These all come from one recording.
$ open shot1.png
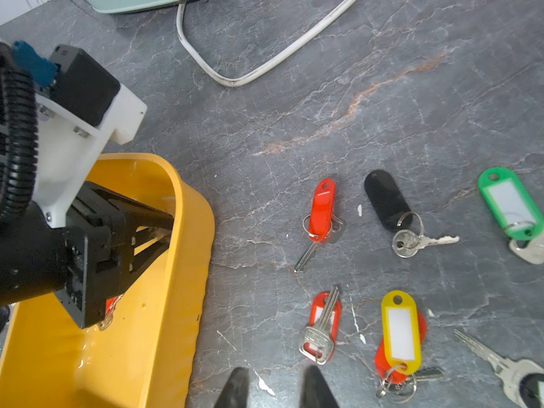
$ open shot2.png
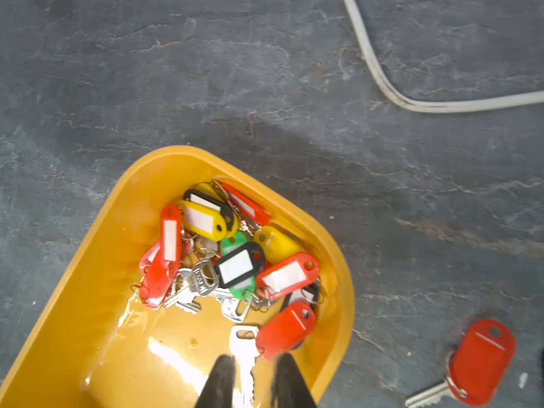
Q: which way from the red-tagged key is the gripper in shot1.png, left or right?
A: left
